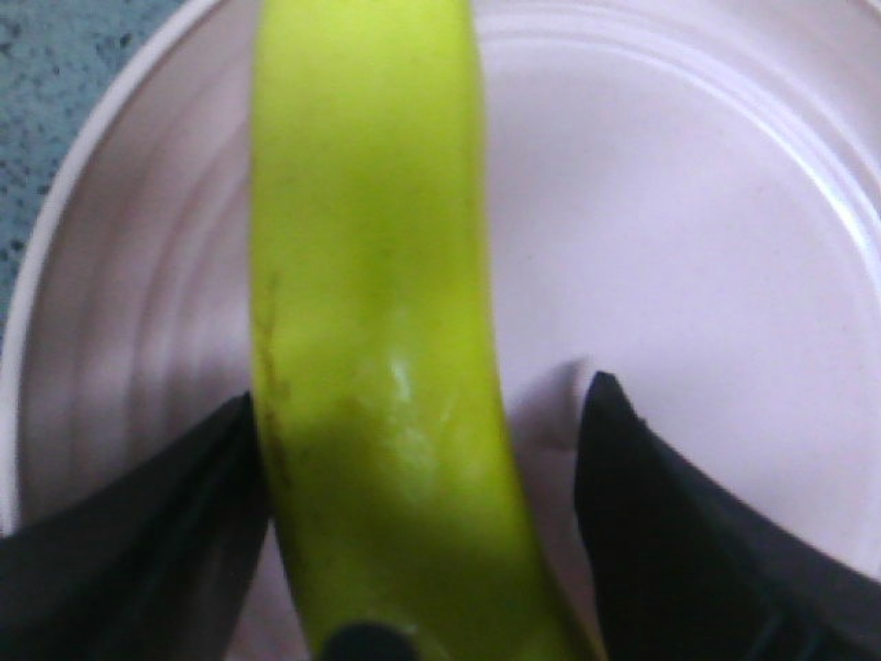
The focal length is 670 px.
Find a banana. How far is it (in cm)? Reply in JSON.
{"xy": [365, 276], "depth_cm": 9.7}
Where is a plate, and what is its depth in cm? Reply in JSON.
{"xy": [688, 249], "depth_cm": 14.7}
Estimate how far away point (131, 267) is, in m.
0.119
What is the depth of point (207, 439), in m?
0.096
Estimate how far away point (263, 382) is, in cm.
9.9
